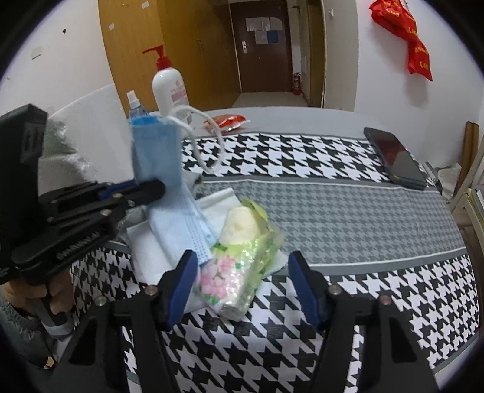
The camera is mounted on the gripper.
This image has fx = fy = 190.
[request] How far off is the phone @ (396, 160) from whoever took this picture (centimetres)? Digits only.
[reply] 20.7
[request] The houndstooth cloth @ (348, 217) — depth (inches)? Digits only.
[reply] 6.6
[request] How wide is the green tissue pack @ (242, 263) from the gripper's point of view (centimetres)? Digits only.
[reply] 4.2
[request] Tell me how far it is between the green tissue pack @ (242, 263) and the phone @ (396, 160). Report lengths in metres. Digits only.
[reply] 0.276
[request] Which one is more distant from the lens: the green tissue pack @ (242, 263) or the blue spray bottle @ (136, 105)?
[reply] blue spray bottle
